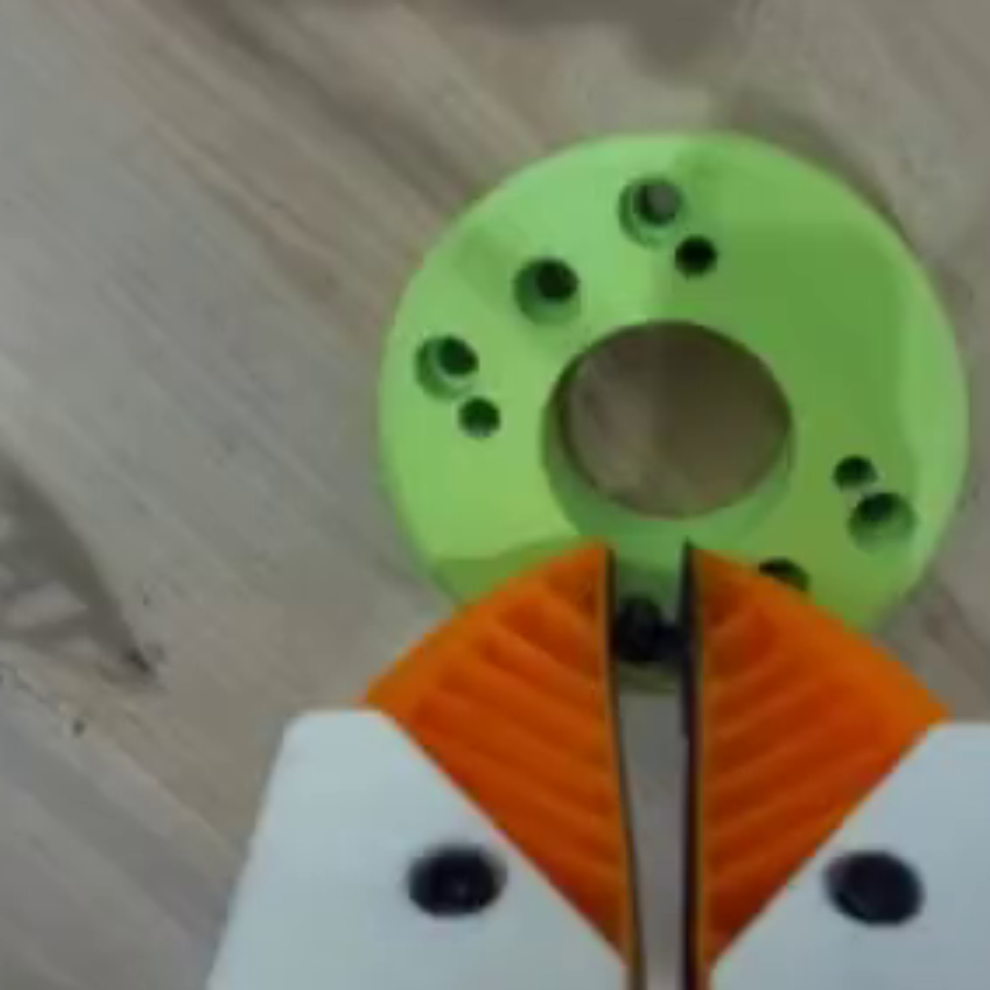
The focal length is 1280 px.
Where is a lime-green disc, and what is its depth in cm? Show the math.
Location: (655, 229)
Edges: (386, 351), (965, 391)
Size in the image = √((965 - 386)² + (391 - 351)²) = 580 px
Real size ≈ 9.1 cm
Depth = focal length × real size / size in the image = 1280 × 9.1 / 580 = 20.1 cm
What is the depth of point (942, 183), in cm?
19.5
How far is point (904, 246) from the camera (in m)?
0.181
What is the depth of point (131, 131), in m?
0.200
